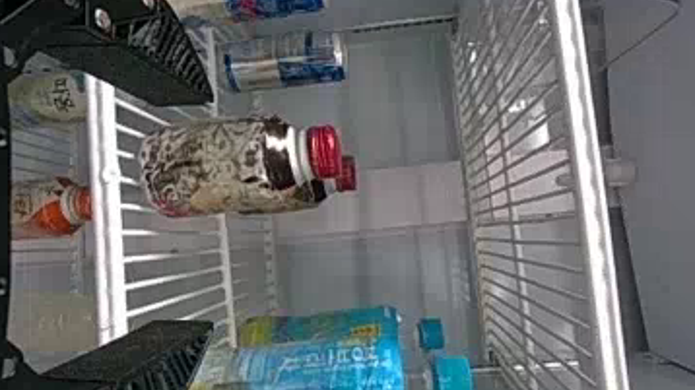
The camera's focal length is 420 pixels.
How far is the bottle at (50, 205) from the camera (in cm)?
45.8
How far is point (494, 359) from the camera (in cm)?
53.0
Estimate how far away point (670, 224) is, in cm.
45.9
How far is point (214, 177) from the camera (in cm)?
27.2
